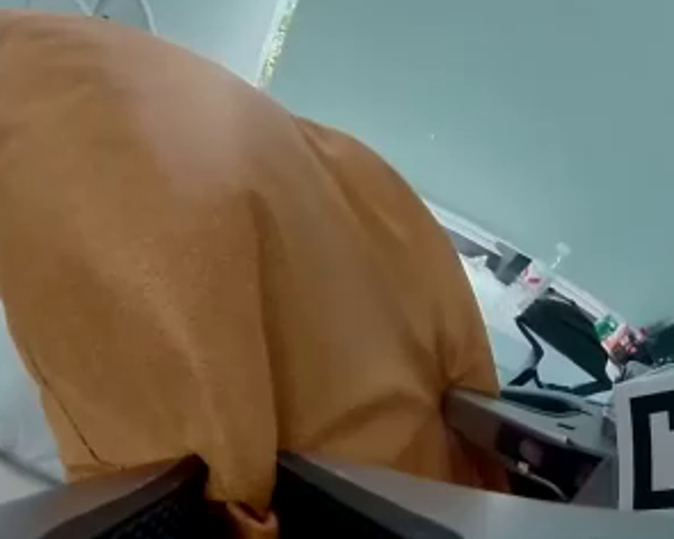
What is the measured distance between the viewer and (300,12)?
0.615 m

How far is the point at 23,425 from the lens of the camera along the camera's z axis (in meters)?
0.176

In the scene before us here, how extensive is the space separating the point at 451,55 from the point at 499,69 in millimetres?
112

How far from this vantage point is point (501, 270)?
3.488 feet

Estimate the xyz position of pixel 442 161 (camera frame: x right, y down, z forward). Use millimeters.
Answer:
(251, -251, 819)

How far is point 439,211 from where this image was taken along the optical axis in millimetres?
894

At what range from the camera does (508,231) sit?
3.077 ft

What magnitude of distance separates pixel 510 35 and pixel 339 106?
15.77 inches

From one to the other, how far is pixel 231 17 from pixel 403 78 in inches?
16.13

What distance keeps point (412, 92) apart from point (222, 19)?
1.506 feet

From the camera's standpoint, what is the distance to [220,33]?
69.8 centimetres

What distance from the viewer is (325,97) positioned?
2.361ft

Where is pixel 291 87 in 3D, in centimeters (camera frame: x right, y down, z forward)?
(-8.2, -39.2, 70.0)

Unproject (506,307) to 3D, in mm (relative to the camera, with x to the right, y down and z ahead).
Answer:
(457, 96, 935)

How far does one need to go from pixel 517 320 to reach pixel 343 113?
0.675 meters

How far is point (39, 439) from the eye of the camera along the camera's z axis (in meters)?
0.184

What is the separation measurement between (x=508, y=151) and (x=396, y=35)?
0.369m

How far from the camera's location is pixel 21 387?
7.14 inches
